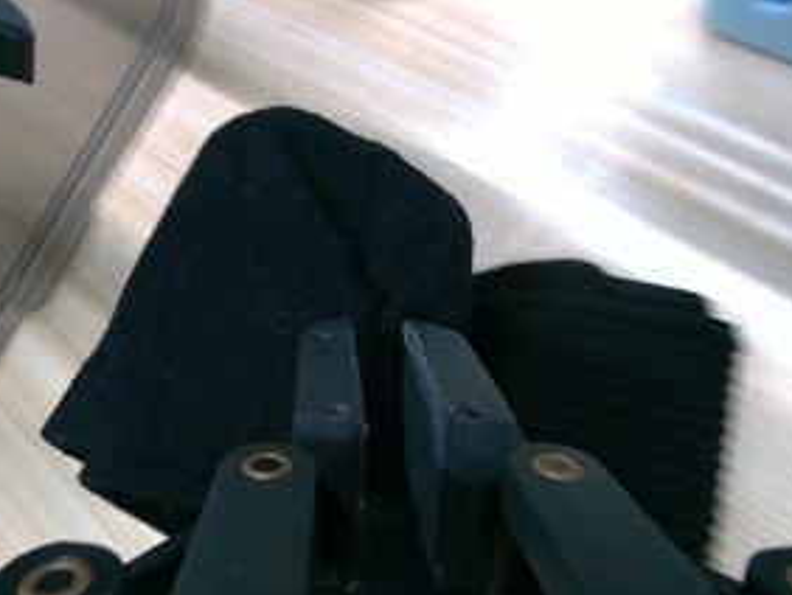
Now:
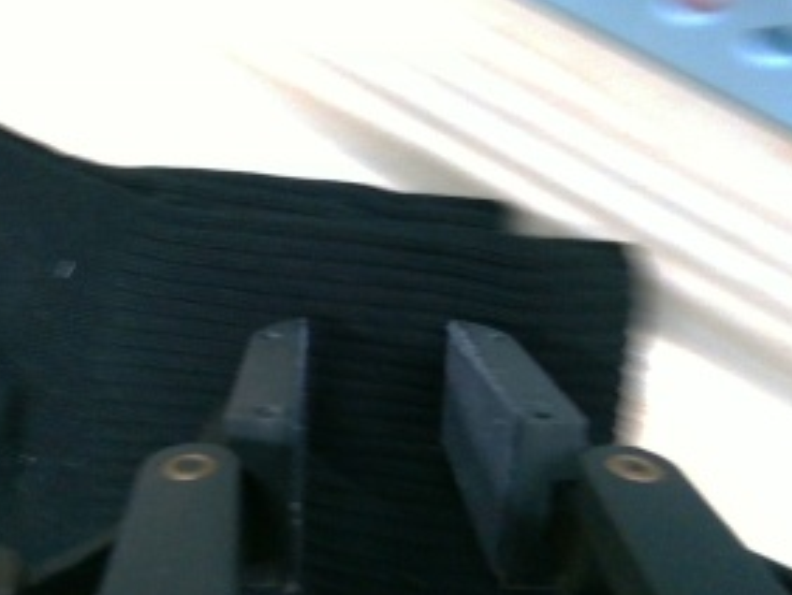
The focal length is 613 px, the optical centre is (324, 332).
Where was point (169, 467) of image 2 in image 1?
on the gripper
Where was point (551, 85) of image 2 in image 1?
out of view
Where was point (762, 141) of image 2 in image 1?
out of view
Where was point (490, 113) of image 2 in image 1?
out of view
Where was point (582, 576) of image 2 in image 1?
on the gripper
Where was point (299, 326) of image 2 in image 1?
on the gripper
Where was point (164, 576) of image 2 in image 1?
on the gripper
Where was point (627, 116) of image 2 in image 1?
out of view
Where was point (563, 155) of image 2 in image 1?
out of view
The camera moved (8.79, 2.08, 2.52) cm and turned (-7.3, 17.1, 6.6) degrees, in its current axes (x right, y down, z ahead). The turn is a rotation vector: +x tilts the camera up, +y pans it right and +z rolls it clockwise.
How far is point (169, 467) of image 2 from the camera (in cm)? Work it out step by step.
Match in image 1: it moves with the camera, so can't triangulate
Depth ~ 6.9 cm
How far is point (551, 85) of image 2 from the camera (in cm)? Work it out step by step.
Match in image 1: out of view, so can't triangulate
Depth ~ 12.1 cm
